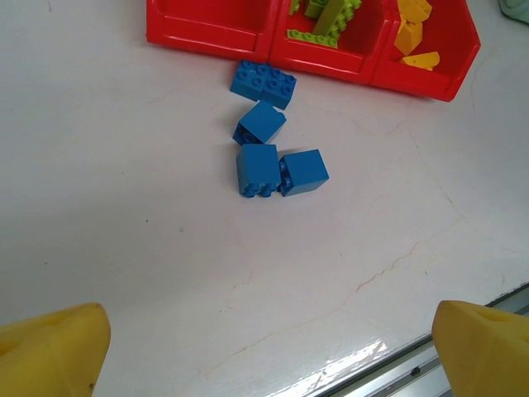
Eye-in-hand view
> Before grasping the lime-green studded plastic brick located at column 293, row 33, should you move the gripper right? Return JSON.
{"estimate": true}
> In the wrist cam view, is the red tray located at column 237, row 29 up or down from where the gripper points, and by how much? Give it in millimetres. Return JSON. Count down as positive.
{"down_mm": -84}
> Is the lime-green lego located at column 339, row 11 positioned less than 800 millimeters from the arm's fingertips? Return JSON.
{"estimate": true}
